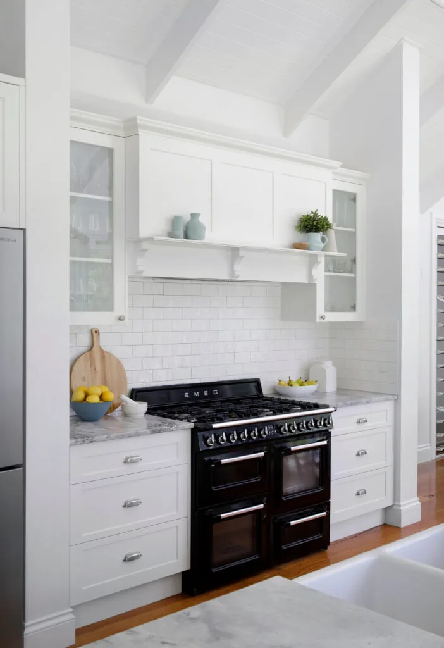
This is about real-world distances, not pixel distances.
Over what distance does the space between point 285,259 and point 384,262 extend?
928mm

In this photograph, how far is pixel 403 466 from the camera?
16.7 ft

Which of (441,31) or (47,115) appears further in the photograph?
(441,31)

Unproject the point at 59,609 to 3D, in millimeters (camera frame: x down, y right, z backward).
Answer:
(1349, -768, -3146)

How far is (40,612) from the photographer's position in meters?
3.08

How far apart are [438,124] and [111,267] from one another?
3.63 metres

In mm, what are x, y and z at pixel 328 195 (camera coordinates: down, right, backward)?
(-942, 784, -4887)

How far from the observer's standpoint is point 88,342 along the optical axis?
13.1 ft

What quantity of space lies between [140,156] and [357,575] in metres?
2.59

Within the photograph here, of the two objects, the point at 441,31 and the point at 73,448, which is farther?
the point at 441,31

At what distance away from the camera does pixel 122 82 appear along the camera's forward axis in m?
4.14

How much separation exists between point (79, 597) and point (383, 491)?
8.48ft

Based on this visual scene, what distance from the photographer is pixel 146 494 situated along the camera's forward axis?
353 centimetres

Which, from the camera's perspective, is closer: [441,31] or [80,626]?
[80,626]

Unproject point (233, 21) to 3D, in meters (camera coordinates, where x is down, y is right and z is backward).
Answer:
(-1.90, 0.07, -4.18)

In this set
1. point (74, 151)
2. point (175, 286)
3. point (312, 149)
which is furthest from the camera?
point (312, 149)

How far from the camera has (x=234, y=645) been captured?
4.27ft

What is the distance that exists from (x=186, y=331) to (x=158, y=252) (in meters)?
0.75

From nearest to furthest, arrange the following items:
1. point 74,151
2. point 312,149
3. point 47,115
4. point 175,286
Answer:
1. point 47,115
2. point 74,151
3. point 175,286
4. point 312,149

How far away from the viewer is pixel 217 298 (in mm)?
4730

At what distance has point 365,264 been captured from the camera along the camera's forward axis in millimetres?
5250

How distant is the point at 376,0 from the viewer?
172 inches

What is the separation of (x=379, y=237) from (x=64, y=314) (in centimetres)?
288
